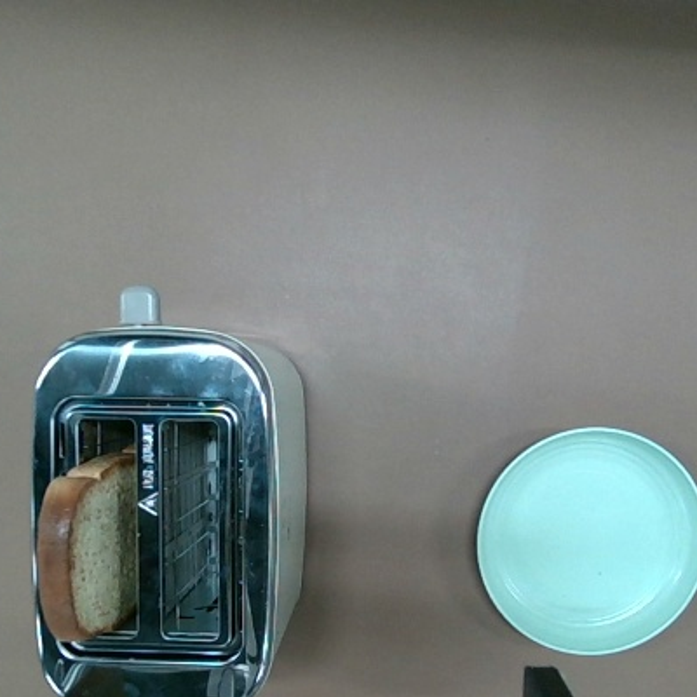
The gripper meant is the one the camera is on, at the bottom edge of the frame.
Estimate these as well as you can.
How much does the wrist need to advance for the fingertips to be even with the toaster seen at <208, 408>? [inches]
9.8 in

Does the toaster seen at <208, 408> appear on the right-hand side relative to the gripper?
No

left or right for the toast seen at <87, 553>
Left

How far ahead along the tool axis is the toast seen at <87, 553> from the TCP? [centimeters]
22.1 cm

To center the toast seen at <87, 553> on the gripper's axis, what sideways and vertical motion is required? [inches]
Left by 6.0 in and down by 1.2 in

